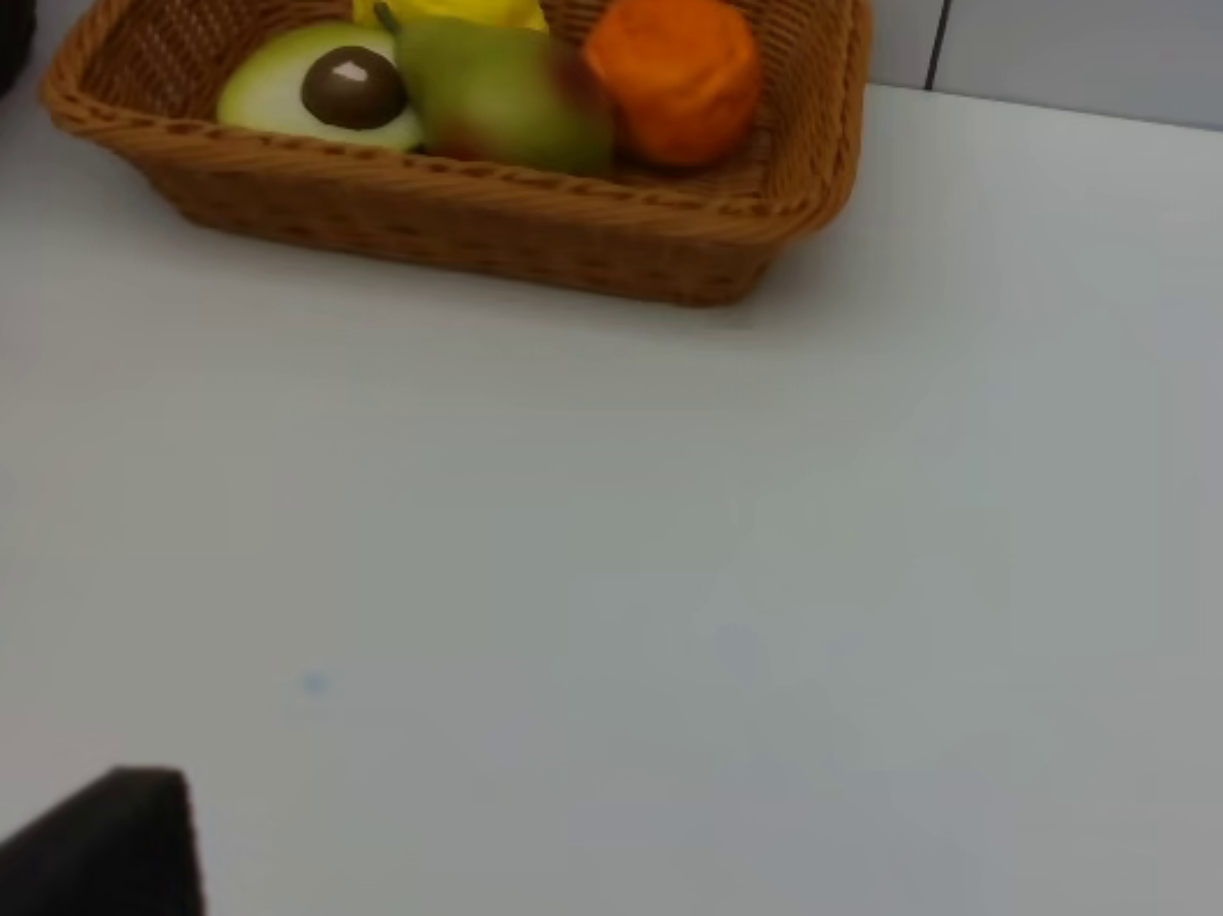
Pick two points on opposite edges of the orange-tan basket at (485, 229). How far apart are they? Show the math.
Real span ≈ 29.7 cm
Edges: (74, 27), (861, 146)
Span in the image = √((861 − 74)² + (146 − 27)²) = 796 px
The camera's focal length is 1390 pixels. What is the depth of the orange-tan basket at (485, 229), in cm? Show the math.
Depth = focal length × real span ÷ span in the image = 1390 × 29.7 ÷ 796 = 51.9 cm
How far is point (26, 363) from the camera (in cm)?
50.3
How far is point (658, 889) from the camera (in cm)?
38.9
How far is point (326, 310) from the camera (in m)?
0.535
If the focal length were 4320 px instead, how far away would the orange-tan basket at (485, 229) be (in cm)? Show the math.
Depth = focal length × real span ÷ span in the image = 4320 × 29.7 ÷ 796 = 161.2 cm
